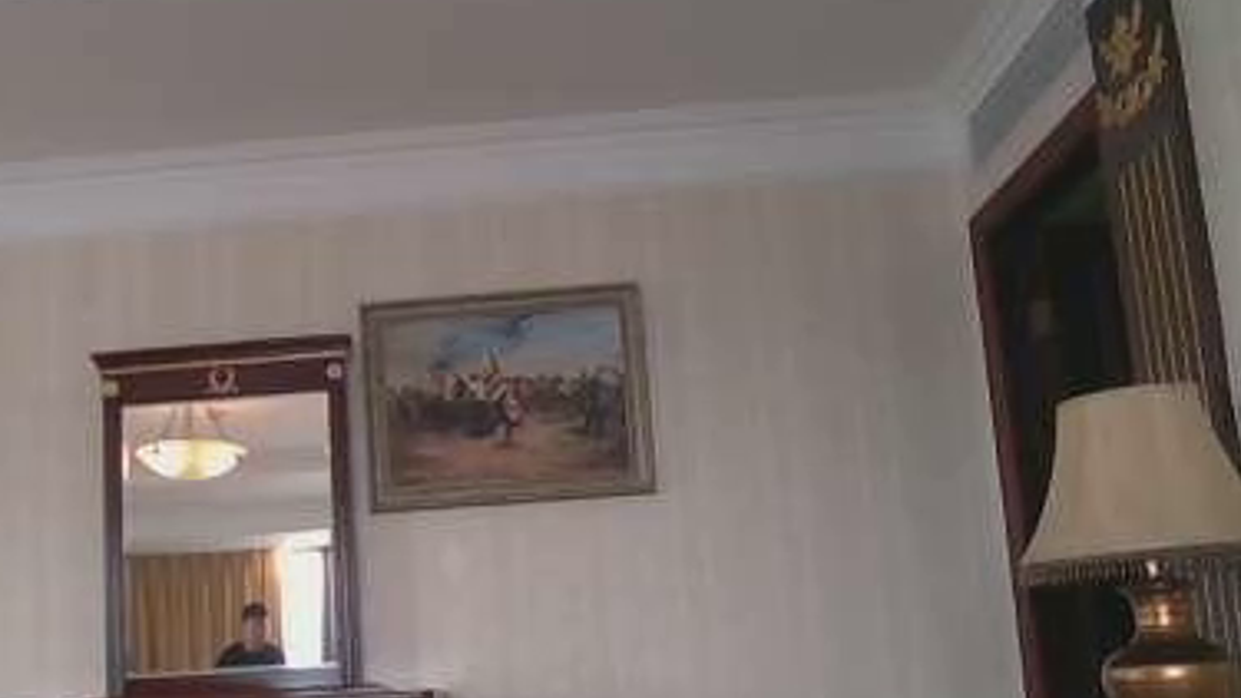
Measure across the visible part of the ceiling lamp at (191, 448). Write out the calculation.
Real span ≈ 23.0 cm
Edges: (162, 478), (221, 420)
Apparent span = √((221 - 162)² + (478 - 420)²) = 83 px
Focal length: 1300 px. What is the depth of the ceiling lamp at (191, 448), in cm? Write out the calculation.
Distance from the camera = focal length × real span / apparent span = 1300 × 23.0 / 83 = 360.2 cm
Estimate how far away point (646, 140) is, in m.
3.719
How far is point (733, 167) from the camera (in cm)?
369.6
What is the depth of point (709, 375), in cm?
360.9
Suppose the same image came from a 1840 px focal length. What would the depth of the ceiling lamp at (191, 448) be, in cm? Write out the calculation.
Distance from the camera = focal length × real span / apparent span = 1840 × 23.0 / 83 = 509.9 cm
